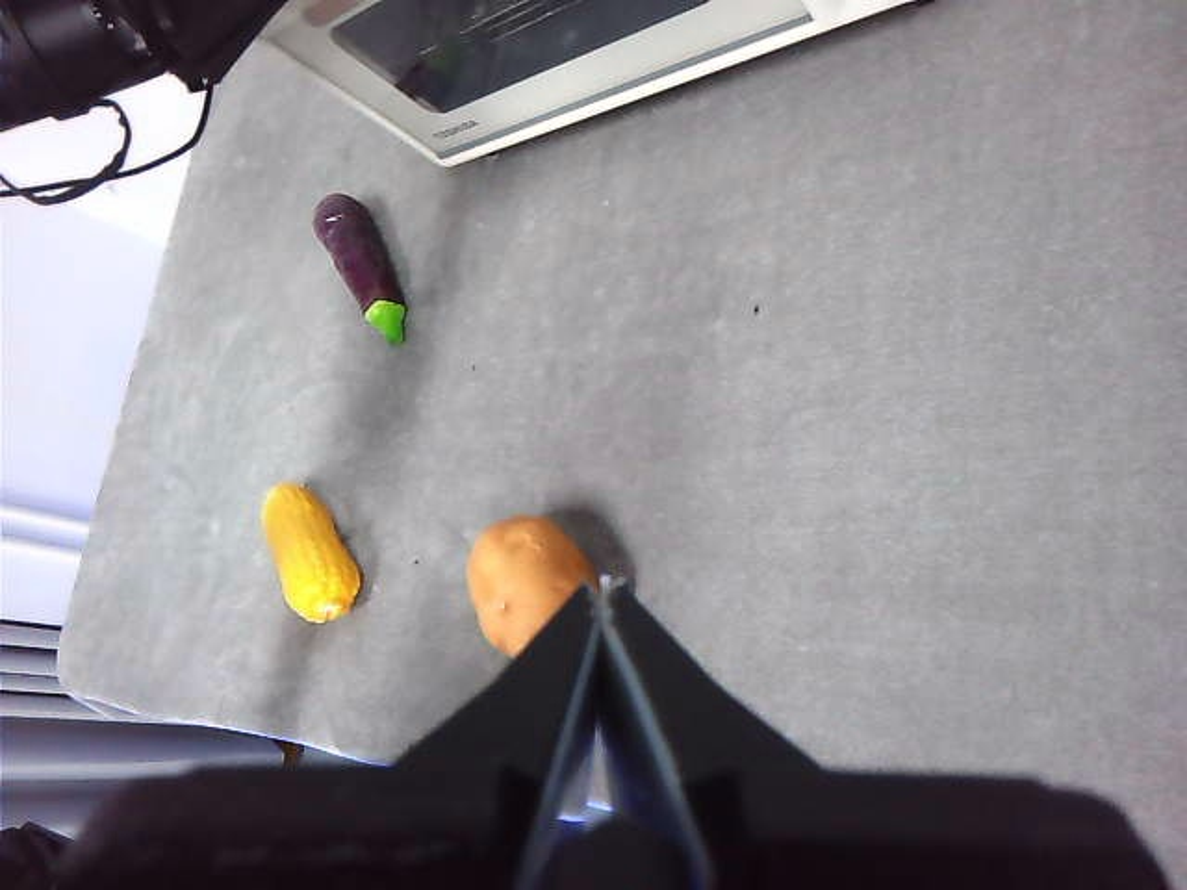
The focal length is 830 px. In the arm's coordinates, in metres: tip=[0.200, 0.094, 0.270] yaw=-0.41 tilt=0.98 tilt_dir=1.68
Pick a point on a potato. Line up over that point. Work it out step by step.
Potato: at (514, 579)
Spot straight below the gripper: (1017, 766)
Offset right in the picture ≈ -0.210 m
Offset up in the picture ≈ 0.091 m
Picture right, in the arm's axes = (cos(yaw), sin(yaw)) = (cos(-0.41), sin(-0.41)) = (0.917, -0.399)
Picture up, in the arm's axes = (-sin(yaw), cos(yaw)) = (0.399, 0.917)
Move = offset right · picture right + offset up · picture up = -0.210 · (0.917, -0.399) + 0.091 · (0.399, 0.917) = (-0.156, 0.167) m
Goal = tip + move = (0.200, 0.094) + (-0.156, 0.167) = (0.044, 0.261) m
Length of the move = √((-0.156)² + 0.167²) = 0.229 m
Lined up already (within 0.02 m)? 0.229 ≥ 0.02, so no
